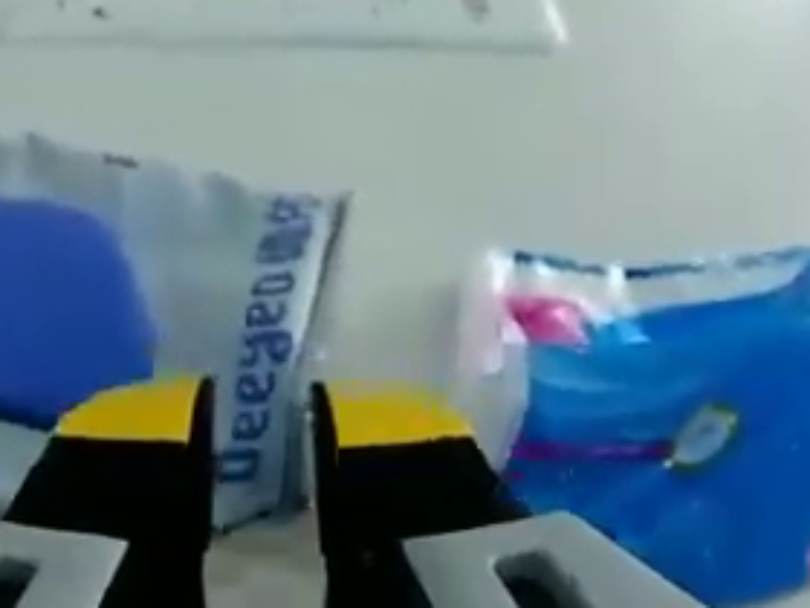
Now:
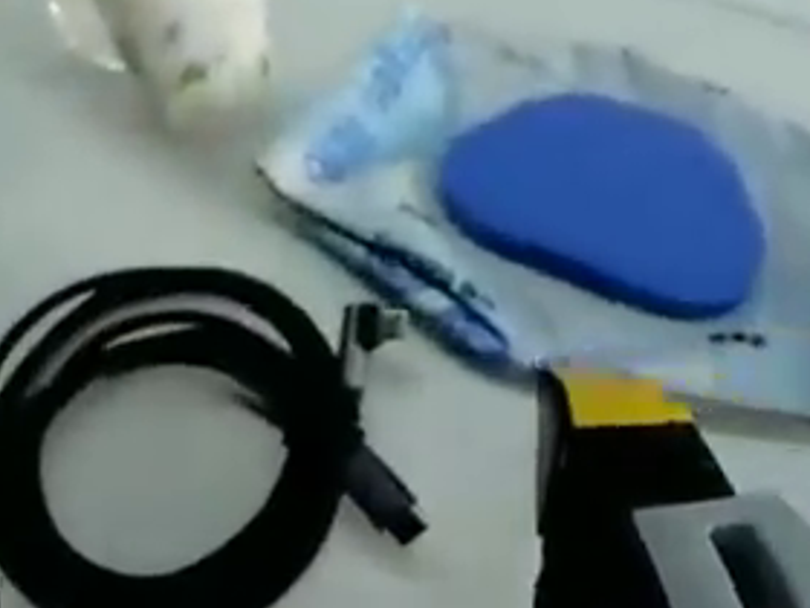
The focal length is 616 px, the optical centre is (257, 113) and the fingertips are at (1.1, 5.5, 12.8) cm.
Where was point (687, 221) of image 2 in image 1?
[58, 322]
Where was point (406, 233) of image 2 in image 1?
out of view
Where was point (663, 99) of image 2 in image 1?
[65, 184]
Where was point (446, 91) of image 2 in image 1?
out of view
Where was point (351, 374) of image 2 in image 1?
out of view
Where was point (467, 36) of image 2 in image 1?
out of view
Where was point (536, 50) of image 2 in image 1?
out of view
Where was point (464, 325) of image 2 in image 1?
out of view
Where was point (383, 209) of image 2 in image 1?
out of view
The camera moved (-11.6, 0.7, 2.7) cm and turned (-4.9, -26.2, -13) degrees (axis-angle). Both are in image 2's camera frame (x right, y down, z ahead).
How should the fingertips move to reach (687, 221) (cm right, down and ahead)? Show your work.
In image 1: (58, 322)
Lens distortion: too large to triangulate
Depth by eye ~ 14.5 cm
Right of the camera ~ 12.5 cm
Down from the camera ~ 3.1 cm
Offset = (right, down, depth) - fingertips = (12.5, 3.1, 14.5) - (1.1, 5.5, 12.8) = (11.4, -2.4, 1.7) cm
Between the fingers? no
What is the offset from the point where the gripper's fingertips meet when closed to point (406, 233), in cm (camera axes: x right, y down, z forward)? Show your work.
In image 1: out of view, so can't triangulate
Depth by eye ~ 17.2 cm
Right of the camera = (x - centre x) * depth / focal length = (406 - 257) * 17.2 / 616 = 4.2 cm
Down from the camera = (y - centre y) * depth / focal length = (233 - 113) * 17.2 / 616 = 3.4 cm
Offset = (right, down, depth) - fingertips = (4.2, 3.4, 17.2) - (1.1, 5.5, 12.8) = (3.1, -2.1, 4.4) cm
Between the fingers? no
